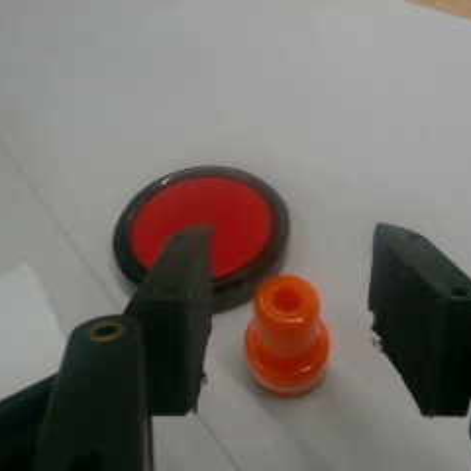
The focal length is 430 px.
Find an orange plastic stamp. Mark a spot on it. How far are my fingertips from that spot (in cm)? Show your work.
Where the fingertips would meet: at (288, 259), depth ≈ 11.2 cm
Orange plastic stamp: at (287, 338), depth ≈ 11.8 cm
Ahead = object depth − fingertip depth = 11.8 − 11.2 = 0.6 cm
Right of the fingertips ≈ 0.0 cm
Down from the fingertips ≈ 2.2 cm
Total distance = √(ahead² + right² + down²) = √(0.6² + 0.0² + 2.2²) = 2.3 cm
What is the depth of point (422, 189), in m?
0.19
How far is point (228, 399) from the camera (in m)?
0.13
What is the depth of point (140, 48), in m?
0.30
